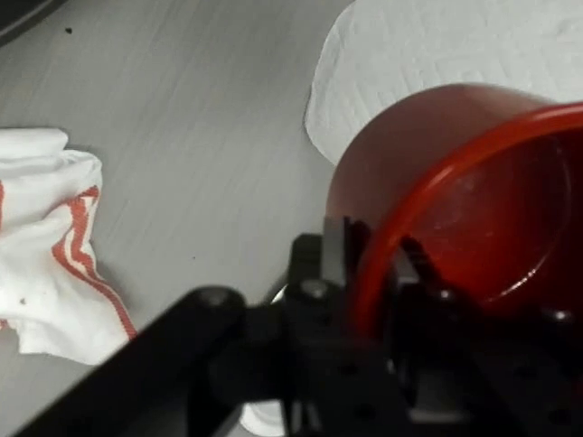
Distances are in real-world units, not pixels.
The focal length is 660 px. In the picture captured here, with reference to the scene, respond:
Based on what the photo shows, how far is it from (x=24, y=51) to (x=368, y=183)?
23.8cm

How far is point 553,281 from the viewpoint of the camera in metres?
0.220

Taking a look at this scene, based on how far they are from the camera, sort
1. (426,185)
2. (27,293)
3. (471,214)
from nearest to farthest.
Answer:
(426,185) → (471,214) → (27,293)

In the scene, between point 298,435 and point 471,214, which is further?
point 471,214

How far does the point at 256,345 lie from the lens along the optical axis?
0.115 meters

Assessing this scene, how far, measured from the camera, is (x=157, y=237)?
45.0cm

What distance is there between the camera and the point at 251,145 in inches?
18.43

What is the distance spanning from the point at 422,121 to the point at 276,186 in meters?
0.347

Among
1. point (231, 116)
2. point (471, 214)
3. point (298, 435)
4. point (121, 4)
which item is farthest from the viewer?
point (231, 116)

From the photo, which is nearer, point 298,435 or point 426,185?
point 298,435

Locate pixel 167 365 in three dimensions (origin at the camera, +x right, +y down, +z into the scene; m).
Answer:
(-0.019, 0.023, 0.103)

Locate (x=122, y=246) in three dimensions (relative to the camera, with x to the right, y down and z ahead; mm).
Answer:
(-112, 19, 433)

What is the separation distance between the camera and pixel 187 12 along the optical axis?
0.382 m

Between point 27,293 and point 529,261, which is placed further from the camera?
point 27,293

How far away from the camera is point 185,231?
465 millimetres

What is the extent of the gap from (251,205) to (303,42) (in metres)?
0.125

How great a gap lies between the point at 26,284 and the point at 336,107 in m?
0.243

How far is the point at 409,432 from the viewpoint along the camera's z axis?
0.292 feet

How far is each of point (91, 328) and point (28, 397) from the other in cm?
11.3

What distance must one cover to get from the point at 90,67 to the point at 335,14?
0.613 feet

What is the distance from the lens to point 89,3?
13.34 inches

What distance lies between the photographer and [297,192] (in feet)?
1.732

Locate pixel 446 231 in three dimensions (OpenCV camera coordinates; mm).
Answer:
(50, 4, 221)
